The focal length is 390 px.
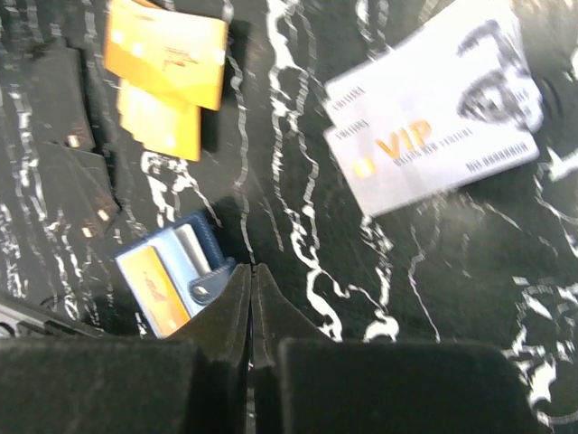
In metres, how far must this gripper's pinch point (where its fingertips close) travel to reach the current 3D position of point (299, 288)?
0.14

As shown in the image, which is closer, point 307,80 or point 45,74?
point 307,80

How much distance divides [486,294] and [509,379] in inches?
8.49

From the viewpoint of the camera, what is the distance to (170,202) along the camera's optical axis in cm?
32.4

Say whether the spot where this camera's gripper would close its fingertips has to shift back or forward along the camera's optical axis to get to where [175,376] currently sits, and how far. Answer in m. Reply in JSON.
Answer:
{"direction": "back", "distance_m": 0.117}

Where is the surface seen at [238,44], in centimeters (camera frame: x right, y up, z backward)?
(-3.2, 11.0, -24.8)

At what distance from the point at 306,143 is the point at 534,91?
11.9 cm

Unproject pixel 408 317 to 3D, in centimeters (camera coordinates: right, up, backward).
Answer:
(7.5, -6.4, -25.4)

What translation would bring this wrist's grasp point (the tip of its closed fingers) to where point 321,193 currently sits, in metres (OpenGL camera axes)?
(0.035, 0.036, -0.106)

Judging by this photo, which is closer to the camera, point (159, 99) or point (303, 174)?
point (303, 174)

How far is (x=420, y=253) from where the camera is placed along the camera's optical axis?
23.7 cm

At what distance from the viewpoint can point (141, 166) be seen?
32.7 cm

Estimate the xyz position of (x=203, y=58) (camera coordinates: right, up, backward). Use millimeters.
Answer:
(-55, 101, -247)

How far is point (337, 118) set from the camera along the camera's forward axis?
0.715 ft

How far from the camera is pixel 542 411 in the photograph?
23.3cm

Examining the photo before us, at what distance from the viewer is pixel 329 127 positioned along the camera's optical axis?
0.777 feet

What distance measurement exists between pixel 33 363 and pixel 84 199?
1.288 ft

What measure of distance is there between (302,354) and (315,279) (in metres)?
0.25

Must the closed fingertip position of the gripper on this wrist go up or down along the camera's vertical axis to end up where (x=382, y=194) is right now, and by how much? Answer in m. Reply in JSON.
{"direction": "up", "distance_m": 0.033}

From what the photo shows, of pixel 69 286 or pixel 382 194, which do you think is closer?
pixel 382 194

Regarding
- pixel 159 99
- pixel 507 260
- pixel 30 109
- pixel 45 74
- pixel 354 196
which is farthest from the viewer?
pixel 30 109

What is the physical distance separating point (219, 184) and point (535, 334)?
21.7 cm

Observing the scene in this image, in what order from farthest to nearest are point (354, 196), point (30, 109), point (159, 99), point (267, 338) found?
point (30, 109)
point (159, 99)
point (354, 196)
point (267, 338)

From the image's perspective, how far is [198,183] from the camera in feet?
0.99

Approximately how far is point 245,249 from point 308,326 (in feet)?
0.71

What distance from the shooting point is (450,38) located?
0.597 feet

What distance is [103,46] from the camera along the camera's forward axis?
0.30 metres
